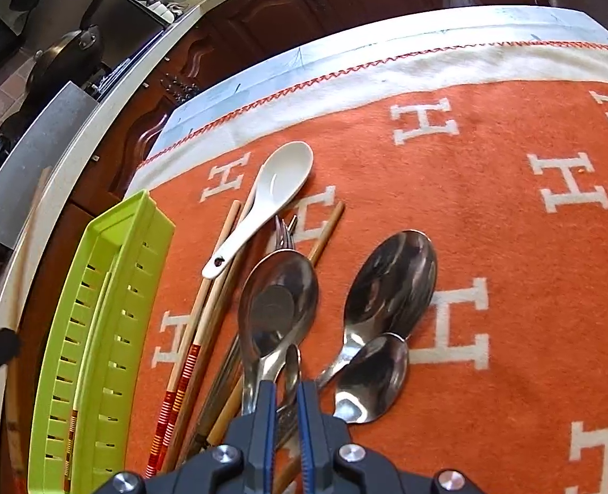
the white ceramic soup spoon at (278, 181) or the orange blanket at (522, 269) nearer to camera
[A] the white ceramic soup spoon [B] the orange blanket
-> B
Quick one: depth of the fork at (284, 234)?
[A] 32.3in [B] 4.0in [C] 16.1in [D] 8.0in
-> D
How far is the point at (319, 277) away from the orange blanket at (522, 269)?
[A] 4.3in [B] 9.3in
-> A
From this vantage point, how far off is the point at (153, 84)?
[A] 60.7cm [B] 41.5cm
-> A
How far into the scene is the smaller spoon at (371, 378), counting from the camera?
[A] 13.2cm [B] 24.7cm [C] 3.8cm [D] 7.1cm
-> A
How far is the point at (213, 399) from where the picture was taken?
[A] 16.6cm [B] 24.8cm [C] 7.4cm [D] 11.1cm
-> A
